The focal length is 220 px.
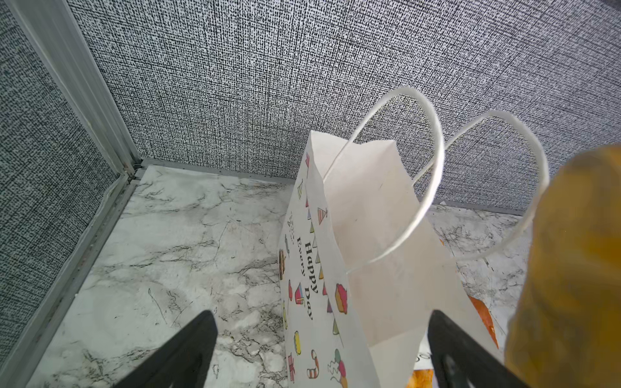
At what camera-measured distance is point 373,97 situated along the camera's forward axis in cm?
43.1

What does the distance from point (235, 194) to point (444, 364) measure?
462mm

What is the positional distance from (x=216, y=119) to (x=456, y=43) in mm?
459

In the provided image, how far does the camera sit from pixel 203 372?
78 mm

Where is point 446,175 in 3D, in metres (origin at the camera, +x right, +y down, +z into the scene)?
(0.357, -0.062, 0.613)

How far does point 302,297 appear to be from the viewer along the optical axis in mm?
241

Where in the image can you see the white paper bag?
(366, 215)

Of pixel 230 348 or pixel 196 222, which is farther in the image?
pixel 196 222

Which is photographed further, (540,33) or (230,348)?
(540,33)

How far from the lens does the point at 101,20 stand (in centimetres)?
31.0

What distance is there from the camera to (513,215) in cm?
70.2

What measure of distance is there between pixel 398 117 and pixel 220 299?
47.7 cm

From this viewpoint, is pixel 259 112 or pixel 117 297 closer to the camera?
pixel 117 297

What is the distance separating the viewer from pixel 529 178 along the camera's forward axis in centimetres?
64.2

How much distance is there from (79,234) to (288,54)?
485mm

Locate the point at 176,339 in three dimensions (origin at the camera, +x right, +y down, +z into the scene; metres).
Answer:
(-0.047, 0.042, 0.070)

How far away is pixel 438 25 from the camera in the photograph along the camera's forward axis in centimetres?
34.4

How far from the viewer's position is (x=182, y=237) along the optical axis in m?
0.40
